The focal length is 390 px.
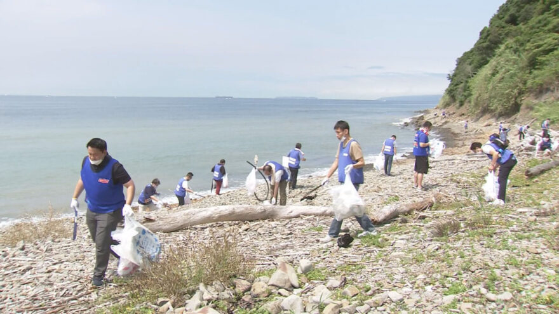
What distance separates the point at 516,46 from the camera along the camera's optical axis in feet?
118

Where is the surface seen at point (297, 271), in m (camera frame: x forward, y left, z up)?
(5.09, -0.24, -1.50)

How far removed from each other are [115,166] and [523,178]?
10712mm

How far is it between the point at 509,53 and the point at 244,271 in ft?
131

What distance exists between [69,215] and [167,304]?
46.4 feet

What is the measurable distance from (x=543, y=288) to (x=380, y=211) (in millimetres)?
3417

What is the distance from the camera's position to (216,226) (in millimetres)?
7711

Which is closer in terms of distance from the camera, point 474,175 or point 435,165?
point 474,175

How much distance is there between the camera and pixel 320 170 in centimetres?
2545

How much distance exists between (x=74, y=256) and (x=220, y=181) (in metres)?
11.2

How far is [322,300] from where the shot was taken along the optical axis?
4148 mm

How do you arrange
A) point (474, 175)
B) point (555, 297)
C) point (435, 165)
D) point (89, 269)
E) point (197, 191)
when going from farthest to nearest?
1. point (197, 191)
2. point (435, 165)
3. point (474, 175)
4. point (89, 269)
5. point (555, 297)

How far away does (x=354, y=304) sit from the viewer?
4.08 meters

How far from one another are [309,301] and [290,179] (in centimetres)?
1184

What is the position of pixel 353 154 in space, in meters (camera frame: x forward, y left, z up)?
(6.32, -1.21, 0.04)

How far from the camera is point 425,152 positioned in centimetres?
1094

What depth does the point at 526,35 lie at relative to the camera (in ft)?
116

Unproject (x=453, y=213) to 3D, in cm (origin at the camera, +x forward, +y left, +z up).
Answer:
(721, -325, -105)

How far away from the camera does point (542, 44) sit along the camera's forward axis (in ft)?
96.5

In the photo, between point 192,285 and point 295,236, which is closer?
point 192,285

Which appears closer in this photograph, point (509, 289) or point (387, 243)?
point (509, 289)

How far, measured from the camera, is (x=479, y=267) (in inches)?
179

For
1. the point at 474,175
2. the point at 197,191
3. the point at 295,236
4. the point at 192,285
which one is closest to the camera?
the point at 192,285
